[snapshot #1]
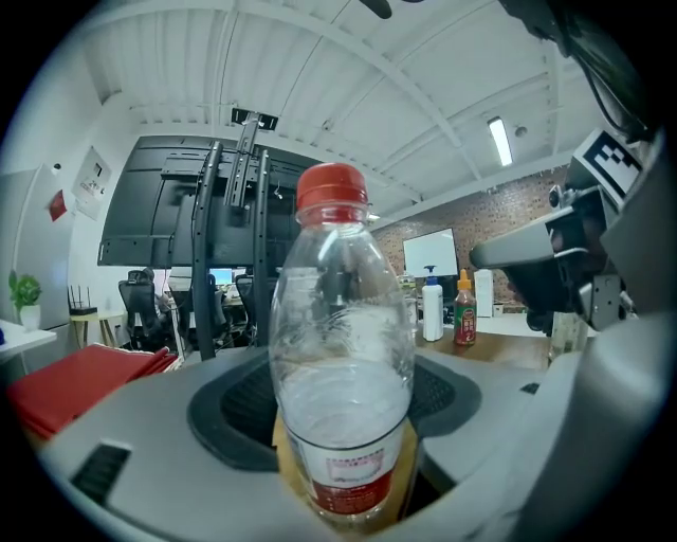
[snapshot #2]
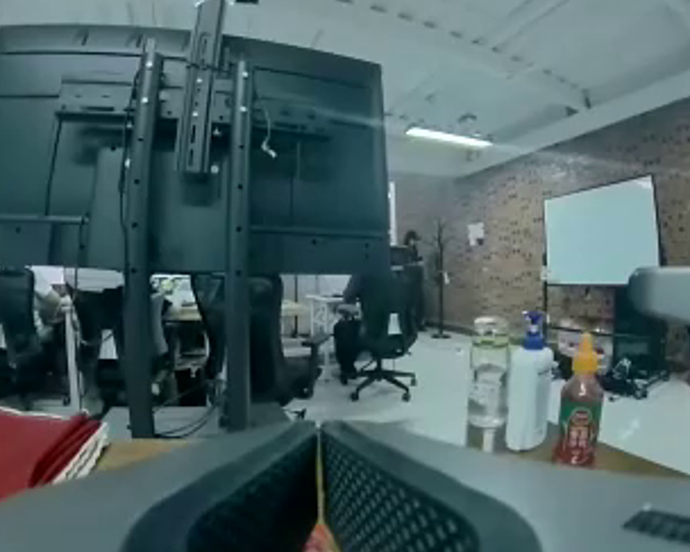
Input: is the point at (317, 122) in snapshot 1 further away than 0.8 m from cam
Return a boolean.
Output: True
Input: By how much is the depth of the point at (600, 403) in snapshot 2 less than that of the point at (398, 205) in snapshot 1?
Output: 4.24 m.
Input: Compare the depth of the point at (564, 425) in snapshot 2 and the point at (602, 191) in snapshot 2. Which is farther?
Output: The point at (602, 191) in snapshot 2.
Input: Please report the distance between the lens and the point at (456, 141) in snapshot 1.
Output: 1.79 m.
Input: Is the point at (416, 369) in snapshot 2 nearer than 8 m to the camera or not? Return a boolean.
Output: True
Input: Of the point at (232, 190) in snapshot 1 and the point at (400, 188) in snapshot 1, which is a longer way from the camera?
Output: The point at (400, 188) in snapshot 1.
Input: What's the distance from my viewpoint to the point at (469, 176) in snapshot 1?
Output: 2.89 m.
